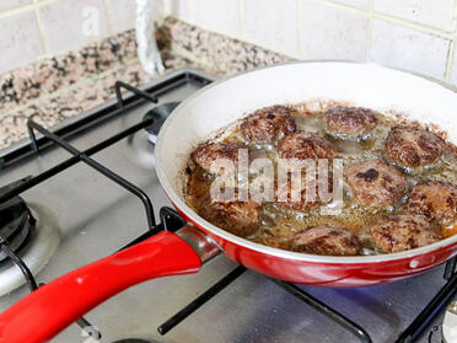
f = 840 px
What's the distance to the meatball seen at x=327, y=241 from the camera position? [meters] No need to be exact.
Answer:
Somewhere near 0.64 meters.
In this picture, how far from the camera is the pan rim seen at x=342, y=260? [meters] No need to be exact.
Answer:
Depth: 0.58 meters.
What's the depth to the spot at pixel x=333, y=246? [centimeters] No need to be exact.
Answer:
I'd say 64 centimeters.
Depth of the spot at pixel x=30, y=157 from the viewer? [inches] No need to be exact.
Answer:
I'd say 33 inches.
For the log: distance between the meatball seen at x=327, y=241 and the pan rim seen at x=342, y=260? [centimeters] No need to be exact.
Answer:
The distance is about 6 centimeters.
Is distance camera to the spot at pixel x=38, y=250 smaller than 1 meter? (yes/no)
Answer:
yes
